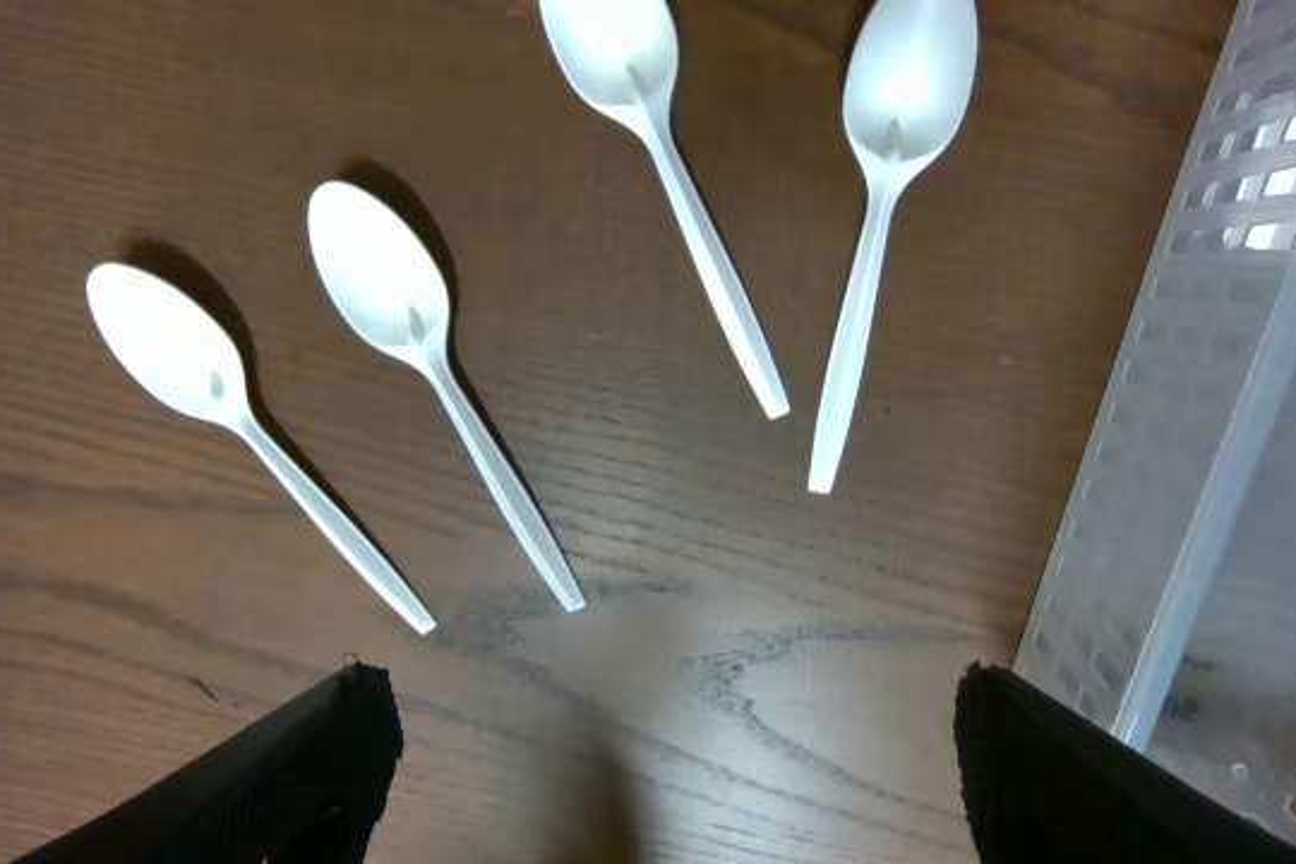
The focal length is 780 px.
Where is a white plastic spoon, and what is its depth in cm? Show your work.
Position in the image: (171, 346)
Opposite edges: (94, 270), (400, 575)
Size in the image = sqrt((400 - 94)**2 + (575 - 270)**2) = 432 px
Physical size ~ 14.6 cm
Depth = focal length * physical size / size in the image = 780 * 14.6 / 432 = 26.4 cm
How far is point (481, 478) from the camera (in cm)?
28.2
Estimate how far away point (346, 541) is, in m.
0.289
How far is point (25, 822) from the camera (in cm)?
32.9
